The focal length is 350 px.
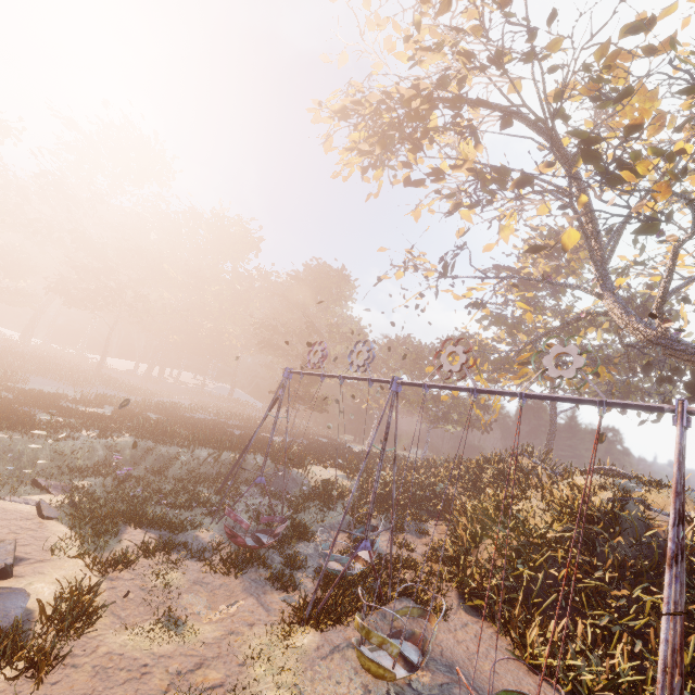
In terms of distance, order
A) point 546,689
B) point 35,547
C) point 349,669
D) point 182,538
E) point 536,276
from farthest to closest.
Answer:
1. point 536,276
2. point 182,538
3. point 35,547
4. point 546,689
5. point 349,669

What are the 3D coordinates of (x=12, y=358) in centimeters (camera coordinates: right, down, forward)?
(-3718, 127, 3856)

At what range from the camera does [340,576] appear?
869 cm

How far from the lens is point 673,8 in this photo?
48.1ft

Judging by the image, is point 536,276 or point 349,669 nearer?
point 349,669

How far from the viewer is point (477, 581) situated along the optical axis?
10.7 meters

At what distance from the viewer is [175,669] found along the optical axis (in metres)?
5.99

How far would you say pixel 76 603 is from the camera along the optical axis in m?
6.54

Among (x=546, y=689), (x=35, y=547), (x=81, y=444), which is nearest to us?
(x=546, y=689)

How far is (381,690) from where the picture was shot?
22.7 feet

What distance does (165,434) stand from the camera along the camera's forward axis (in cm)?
2184

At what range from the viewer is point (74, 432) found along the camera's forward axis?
15.9 meters

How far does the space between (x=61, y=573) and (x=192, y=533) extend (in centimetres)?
399

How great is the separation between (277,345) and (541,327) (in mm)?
35716

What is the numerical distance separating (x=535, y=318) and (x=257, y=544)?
1803 inches

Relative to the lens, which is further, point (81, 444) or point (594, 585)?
point (81, 444)

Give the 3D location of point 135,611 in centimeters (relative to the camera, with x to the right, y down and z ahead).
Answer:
(-458, 570, 749)

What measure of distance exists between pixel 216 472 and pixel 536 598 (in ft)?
50.8

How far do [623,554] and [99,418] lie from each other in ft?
87.8

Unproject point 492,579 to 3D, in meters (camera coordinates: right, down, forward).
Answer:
(4.78, 7.65, 11.47)

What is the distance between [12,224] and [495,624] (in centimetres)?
7112

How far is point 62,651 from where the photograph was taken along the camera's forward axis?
19.1 feet

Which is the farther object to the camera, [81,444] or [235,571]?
[81,444]
